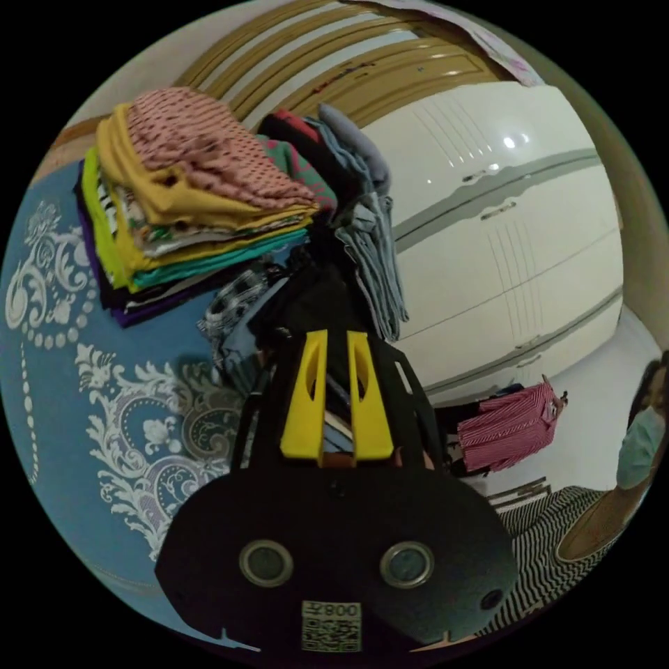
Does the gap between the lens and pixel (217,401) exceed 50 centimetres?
no
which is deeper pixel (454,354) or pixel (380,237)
pixel (454,354)
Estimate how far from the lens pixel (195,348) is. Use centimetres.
33.2
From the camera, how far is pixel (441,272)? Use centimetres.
111.9
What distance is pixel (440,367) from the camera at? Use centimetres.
162.8
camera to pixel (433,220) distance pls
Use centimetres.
92.7
